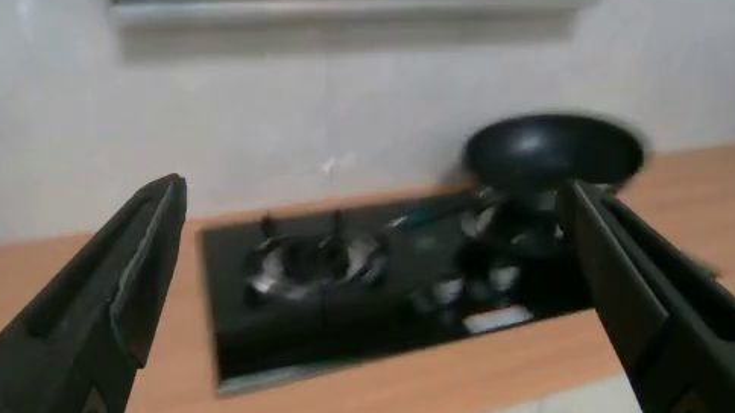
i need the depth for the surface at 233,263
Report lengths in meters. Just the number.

0.722

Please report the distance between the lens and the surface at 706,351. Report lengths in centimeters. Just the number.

7.6

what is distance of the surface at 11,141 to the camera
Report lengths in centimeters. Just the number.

76.1

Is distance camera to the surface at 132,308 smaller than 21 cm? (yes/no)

yes

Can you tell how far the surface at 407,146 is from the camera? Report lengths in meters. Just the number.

1.001

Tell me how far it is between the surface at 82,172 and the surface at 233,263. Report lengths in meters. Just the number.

0.331

